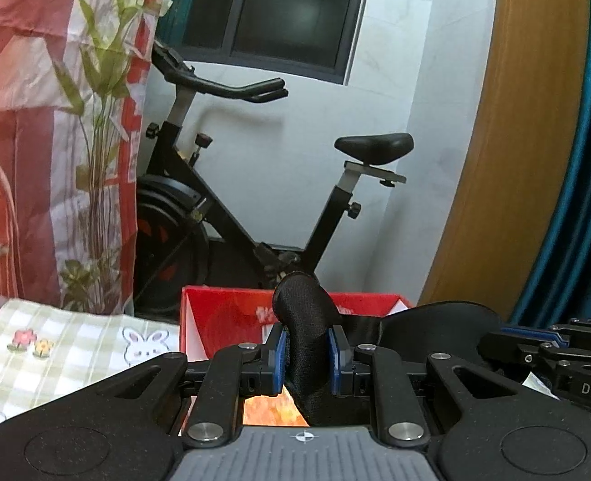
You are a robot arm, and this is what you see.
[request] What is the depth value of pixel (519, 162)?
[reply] It's 69.2 cm away.
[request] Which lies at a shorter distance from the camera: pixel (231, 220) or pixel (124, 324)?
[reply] Pixel (124, 324) is closest.
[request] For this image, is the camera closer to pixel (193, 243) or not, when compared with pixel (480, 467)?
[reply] no
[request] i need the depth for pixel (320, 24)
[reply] Roughly 123.2 cm from the viewpoint.
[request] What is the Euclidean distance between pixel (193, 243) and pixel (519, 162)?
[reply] Straight line: 100.1 cm.
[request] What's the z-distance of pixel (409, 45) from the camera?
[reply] That's 113.2 cm.
